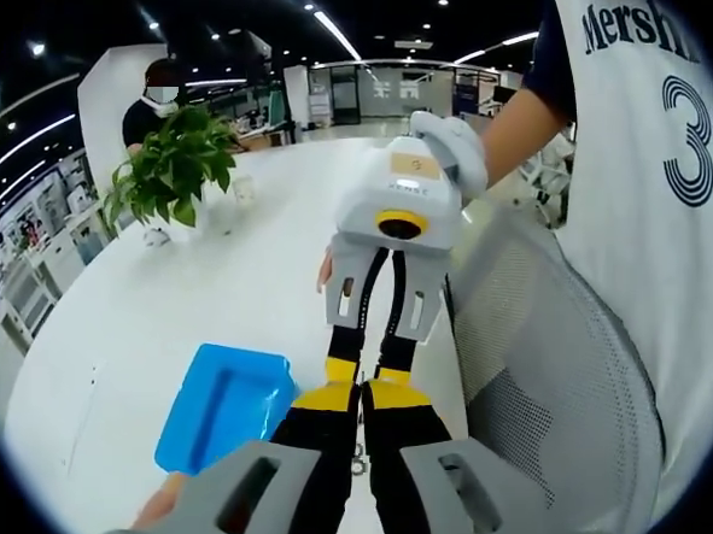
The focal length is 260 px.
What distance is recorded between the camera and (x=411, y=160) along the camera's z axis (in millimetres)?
119

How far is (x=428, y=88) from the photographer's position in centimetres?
458.1

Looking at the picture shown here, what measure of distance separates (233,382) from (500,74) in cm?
683.0

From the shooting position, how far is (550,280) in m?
0.221

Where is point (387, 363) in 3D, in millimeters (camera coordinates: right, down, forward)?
(21, 63, 158)

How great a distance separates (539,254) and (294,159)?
116.5 centimetres

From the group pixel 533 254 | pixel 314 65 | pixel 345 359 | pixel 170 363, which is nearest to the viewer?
pixel 345 359

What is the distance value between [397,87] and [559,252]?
6.144 metres

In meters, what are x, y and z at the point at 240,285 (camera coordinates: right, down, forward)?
(-0.210, 0.033, 0.426)

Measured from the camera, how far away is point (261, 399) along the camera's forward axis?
0.253m

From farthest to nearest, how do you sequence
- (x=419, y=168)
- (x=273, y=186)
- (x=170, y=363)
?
(x=273, y=186), (x=170, y=363), (x=419, y=168)

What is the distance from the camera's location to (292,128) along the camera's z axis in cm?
157.6

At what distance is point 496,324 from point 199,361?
0.371 metres

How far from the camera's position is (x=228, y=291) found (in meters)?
0.414

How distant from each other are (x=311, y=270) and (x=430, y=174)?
0.351 m

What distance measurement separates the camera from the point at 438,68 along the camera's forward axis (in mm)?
4246

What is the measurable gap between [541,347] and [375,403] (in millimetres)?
240

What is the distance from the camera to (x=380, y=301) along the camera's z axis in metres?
0.374

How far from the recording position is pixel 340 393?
98 mm

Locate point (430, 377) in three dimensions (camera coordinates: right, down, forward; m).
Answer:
(0.086, 0.130, 0.268)

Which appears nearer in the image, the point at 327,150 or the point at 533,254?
the point at 533,254

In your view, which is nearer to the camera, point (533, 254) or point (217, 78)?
point (533, 254)

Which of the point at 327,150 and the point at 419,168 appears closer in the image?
the point at 419,168
